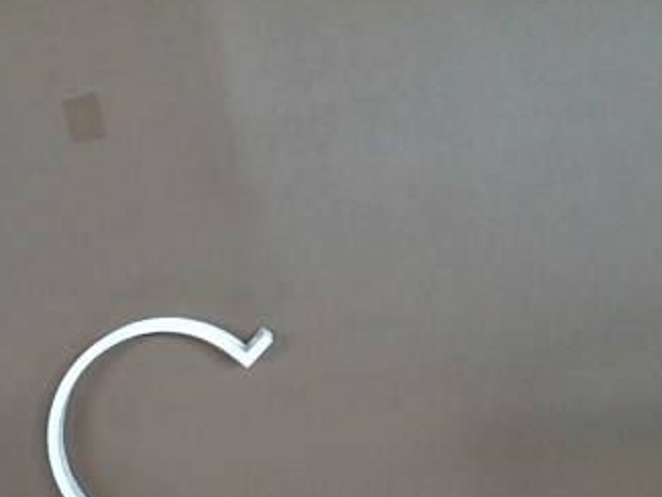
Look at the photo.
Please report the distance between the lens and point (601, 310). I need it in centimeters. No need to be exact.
60 centimeters

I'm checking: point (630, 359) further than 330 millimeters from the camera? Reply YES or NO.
YES

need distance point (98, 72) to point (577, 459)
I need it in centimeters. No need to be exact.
44 centimeters

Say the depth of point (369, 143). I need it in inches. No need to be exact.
22 inches

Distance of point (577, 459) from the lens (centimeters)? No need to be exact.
59 centimeters

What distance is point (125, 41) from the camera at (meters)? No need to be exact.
0.54 meters

